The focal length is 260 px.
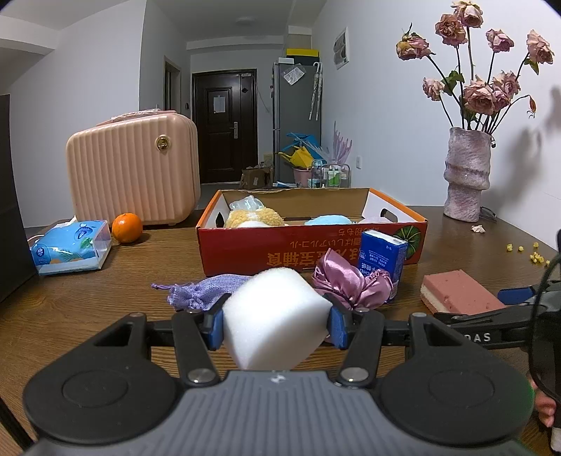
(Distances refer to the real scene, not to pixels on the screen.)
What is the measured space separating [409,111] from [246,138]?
12.572 feet

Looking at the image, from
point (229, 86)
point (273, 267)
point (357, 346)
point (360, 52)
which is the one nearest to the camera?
point (357, 346)

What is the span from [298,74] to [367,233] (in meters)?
3.006

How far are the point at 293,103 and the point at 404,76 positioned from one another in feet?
6.221

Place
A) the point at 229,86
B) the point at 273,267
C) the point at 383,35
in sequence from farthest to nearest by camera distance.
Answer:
the point at 229,86 → the point at 383,35 → the point at 273,267

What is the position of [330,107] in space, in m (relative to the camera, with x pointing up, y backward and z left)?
(1.326, -2.470, -0.527)

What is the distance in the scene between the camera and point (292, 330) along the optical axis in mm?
111

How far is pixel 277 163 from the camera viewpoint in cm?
307.1

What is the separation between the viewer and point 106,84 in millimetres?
2016

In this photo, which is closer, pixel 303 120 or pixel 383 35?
pixel 383 35

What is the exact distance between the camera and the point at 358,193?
55.3cm

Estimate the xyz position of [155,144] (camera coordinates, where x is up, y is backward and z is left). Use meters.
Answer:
(0.177, -0.451, 0.243)

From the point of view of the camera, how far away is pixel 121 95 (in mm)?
2110

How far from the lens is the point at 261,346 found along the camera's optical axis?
10.5 centimetres

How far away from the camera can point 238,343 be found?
109 mm

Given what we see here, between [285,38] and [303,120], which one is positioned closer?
[303,120]

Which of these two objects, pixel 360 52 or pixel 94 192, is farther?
pixel 360 52

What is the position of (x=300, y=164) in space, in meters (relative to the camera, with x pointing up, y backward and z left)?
(0.724, -2.634, -0.215)

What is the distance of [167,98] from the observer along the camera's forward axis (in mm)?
3149

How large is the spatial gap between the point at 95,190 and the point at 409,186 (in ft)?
4.345

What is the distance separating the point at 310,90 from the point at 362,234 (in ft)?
9.785

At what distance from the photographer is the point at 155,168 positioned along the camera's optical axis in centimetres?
47.0

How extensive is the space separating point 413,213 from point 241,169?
464.2 centimetres
